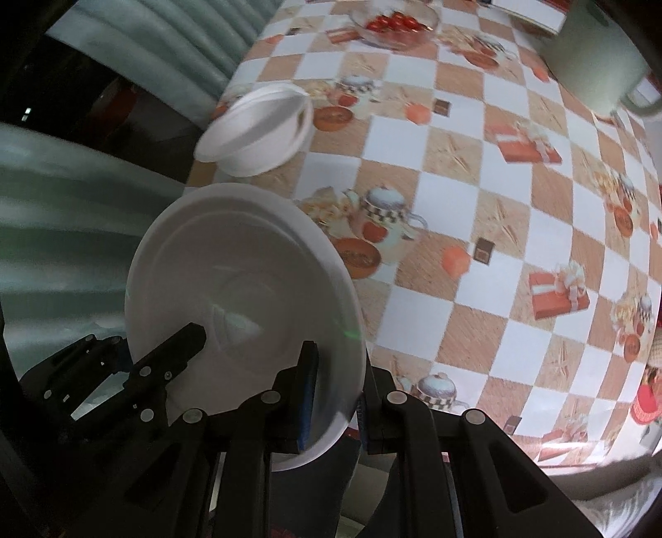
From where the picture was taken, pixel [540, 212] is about 200 millimetres away.
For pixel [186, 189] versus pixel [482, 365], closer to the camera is pixel [482, 365].
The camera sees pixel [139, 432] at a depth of 64 millimetres.
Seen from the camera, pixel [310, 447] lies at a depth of 93 millimetres.
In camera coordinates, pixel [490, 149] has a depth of 213 millimetres.
